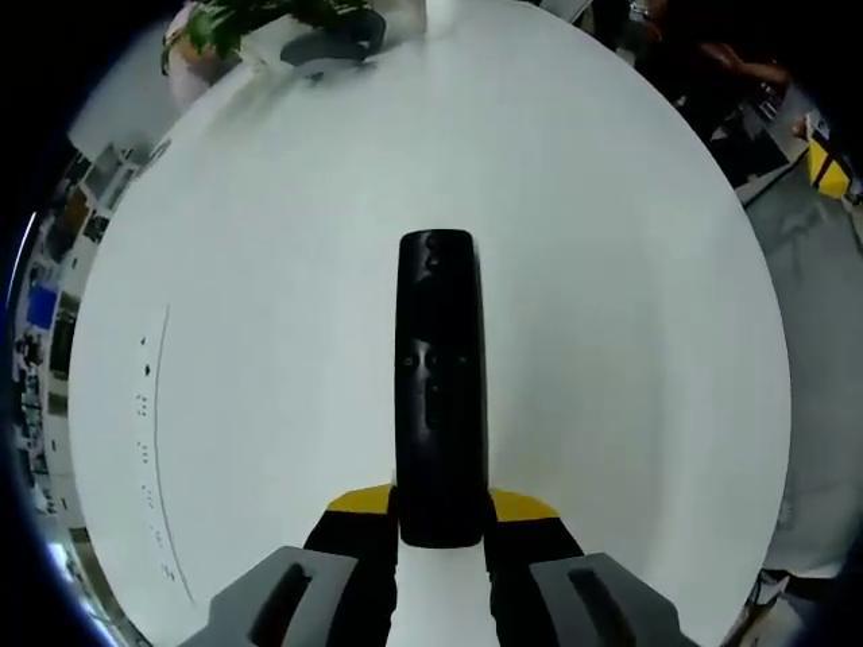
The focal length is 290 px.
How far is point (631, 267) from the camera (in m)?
0.149
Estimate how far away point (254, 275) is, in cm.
16.0
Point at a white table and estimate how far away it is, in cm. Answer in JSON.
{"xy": [270, 270], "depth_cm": 16.0}
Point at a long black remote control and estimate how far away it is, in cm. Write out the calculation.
Location: (438, 391)
Edges: (396, 391), (486, 387)
Size in the image = √((486 − 396)² + (391 − 387)²) = 90 px
Actual size ≈ 3.8 cm
Depth = focal length × actual size / size in the image = 290 × 3.8 / 90 = 12.2 cm
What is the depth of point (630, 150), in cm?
17.2
